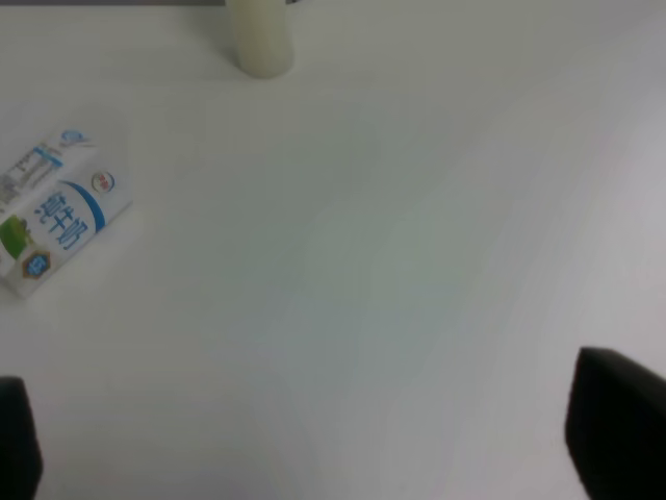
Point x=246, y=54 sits 53.7 cm from the camera.
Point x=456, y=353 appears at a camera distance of 39.2 cm.
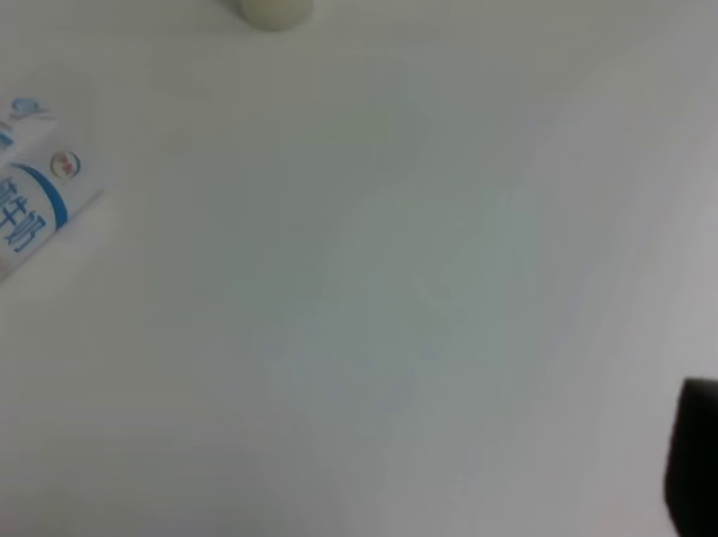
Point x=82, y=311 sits 44.0 cm from the camera.
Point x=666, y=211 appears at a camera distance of 44.0 cm.
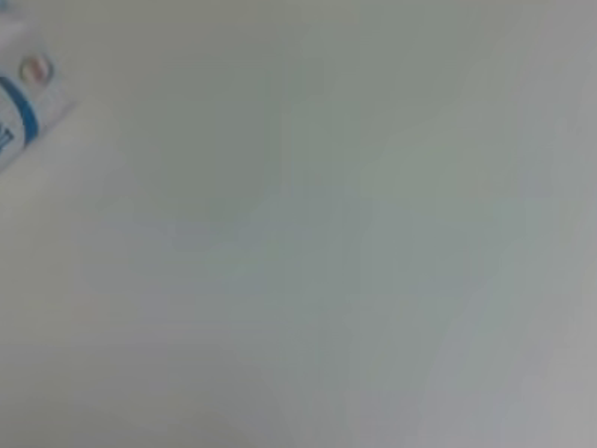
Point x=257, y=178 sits 44.9 cm from the camera.
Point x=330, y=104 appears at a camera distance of 46.7 cm.
